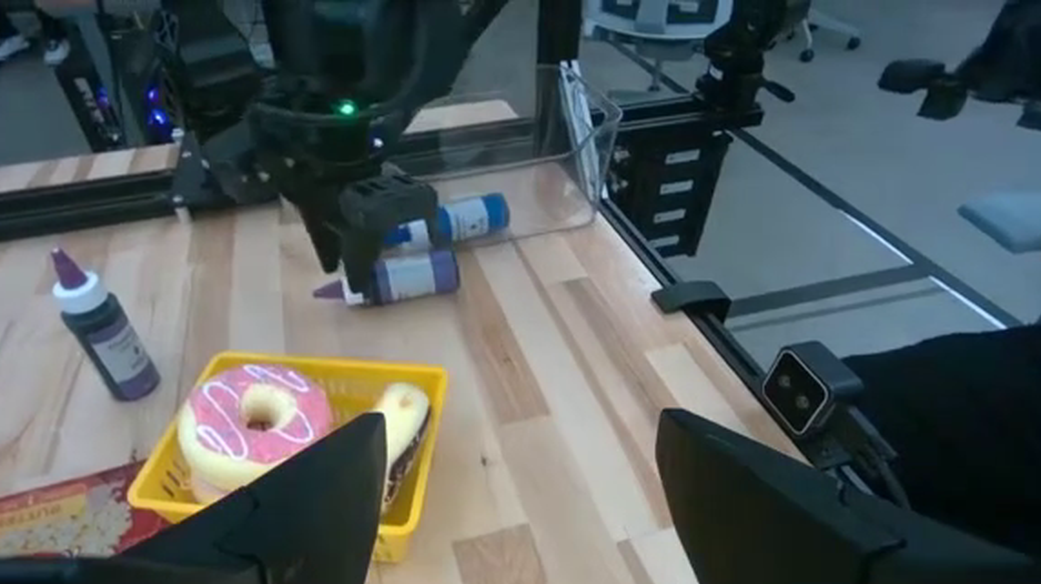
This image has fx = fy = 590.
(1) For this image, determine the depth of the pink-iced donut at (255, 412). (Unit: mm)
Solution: About 342 mm.
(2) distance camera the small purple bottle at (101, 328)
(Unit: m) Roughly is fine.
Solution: Approximately 0.39 m.
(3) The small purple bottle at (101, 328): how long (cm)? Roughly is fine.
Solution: I make the small purple bottle at (101, 328) about 12 cm.
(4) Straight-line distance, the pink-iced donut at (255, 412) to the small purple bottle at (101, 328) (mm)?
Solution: roughly 138 mm
